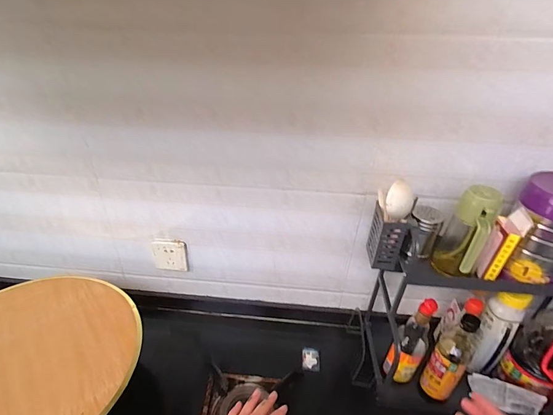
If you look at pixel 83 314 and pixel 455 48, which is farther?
pixel 83 314

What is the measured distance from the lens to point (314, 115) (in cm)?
66.6

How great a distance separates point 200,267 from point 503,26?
2.547 feet

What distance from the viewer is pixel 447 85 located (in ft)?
2.06

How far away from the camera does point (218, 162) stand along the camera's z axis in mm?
723

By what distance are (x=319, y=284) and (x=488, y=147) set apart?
0.48 metres

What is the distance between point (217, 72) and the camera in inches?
25.22

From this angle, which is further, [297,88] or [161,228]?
[161,228]

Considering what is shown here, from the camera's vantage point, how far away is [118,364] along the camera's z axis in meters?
0.61

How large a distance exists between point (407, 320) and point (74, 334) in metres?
0.69

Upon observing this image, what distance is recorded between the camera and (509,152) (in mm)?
684

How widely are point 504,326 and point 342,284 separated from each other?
1.135ft

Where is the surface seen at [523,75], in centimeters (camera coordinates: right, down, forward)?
(40.5, -21.6, 61.2)

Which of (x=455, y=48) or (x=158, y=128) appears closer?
(x=455, y=48)

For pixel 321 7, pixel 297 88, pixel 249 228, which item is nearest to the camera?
pixel 321 7

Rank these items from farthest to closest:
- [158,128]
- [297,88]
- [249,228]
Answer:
[249,228] > [158,128] > [297,88]

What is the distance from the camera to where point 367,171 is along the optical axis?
2.352ft

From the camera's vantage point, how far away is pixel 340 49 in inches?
23.97

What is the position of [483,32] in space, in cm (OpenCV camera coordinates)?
(32.1, -27.3, 57.9)

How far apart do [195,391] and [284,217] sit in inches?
18.33

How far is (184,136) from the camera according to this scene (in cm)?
70.8

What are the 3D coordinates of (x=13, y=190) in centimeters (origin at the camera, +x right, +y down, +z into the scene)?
(-62.1, -3.9, 76.6)

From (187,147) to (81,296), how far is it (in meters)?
0.41
